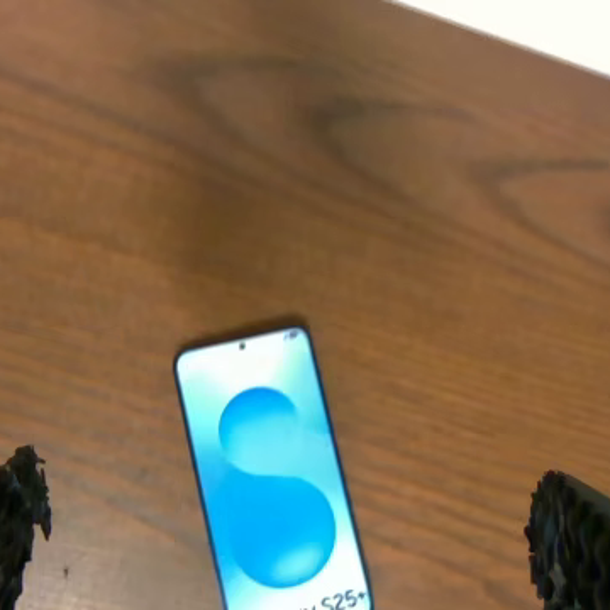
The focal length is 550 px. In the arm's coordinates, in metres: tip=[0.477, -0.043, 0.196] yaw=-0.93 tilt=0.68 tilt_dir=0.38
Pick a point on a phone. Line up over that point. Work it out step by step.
Phone: at (258, 424)
Spot straight below the gripper: (205, 443)
Gap right in the image ≈ 0.027 m
Gap up in the image ≈ 0.010 m
Image right, in the arm's axes = (cos(yaw), sin(yaw)) = (cos(-0.93), sin(-0.93)) = (0.598, -0.802)
Image up, in the arm's axes = (-sin(yaw), cos(yaw)) = (0.802, 0.598)
Move = gap right × image right + gap up × image up = 0.027 × (0.598, -0.802) + 0.010 × (0.802, 0.598) = (0.024, -0.016) m
New position = tip + move = (0.477, -0.043) + (0.024, -0.016) = (0.501, -0.059) m
Distance to move = √(0.024² + (-0.016)²) = 0.029 m
Already lined up (within 0.02 m)? 0.029 ≥ 0.02, so no
